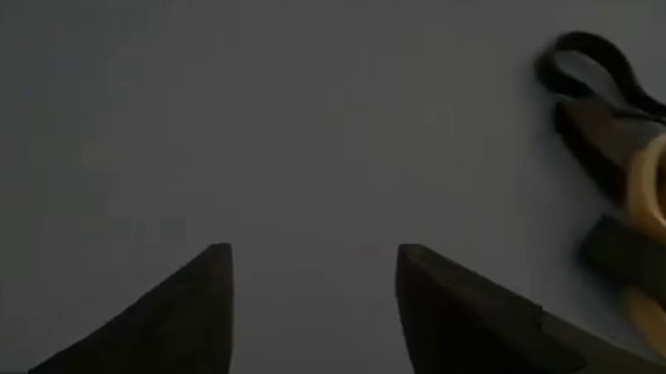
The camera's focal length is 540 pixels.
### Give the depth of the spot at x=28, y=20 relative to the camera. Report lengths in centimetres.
Approx. 23.2 cm.

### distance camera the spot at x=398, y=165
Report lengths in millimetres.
Approx. 242 mm.

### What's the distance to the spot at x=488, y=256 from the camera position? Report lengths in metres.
Approx. 0.229 m.

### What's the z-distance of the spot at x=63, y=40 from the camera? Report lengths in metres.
Approx. 0.231 m.

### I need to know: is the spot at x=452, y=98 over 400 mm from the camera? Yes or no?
No.

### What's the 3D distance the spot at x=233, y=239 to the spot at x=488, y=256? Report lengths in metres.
Approx. 0.105 m.

